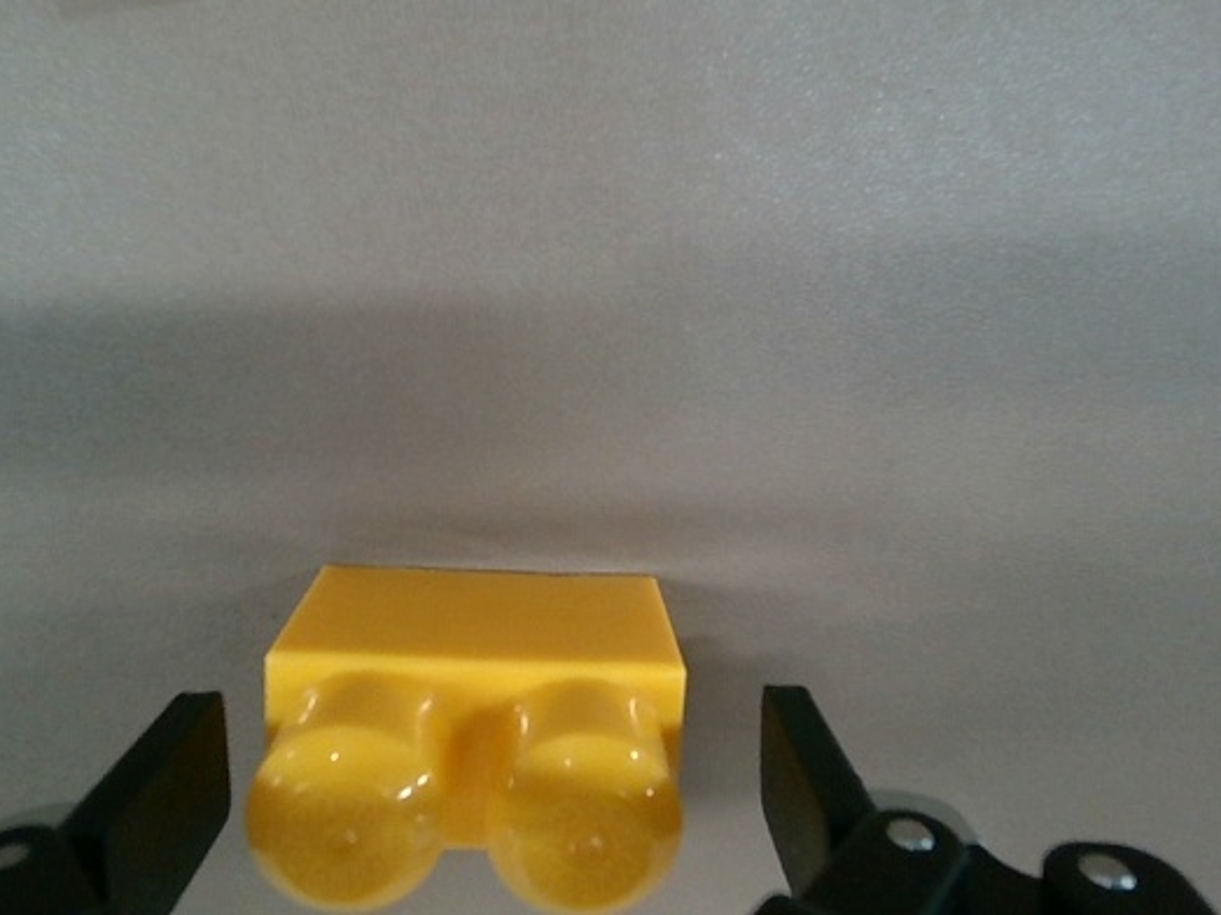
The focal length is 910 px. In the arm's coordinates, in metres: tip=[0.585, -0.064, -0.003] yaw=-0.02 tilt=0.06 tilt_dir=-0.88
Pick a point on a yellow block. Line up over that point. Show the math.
Yellow block: at (451, 710)
Where the gripper would land: (499, 706)
Offset right in the picture ≈ -0.005 m
Offset up in the picture ≈ 0.016 m
Picture right, in the arm's axes = (cos(yaw), sin(yaw)) = (cos(-0.02), sin(-0.02)) = (1.000, -0.020)
Picture up, in the arm's axes = (-sin(yaw), cos(yaw)) = (0.020, 1.000)
Move = offset right · picture right + offset up · picture up = -0.005 · (1.000, -0.020) + 0.016 · (0.020, 1.000) = (-0.005, 0.016) m
Target = tip + move = (0.585, -0.064) + (-0.005, 0.016) = (0.580, -0.048) m
Distance to move = √((-0.005)² + 0.016²) = 0.017 m
Lined up before the move (within 0.02 m)? 0.017 < 0.02, so yes
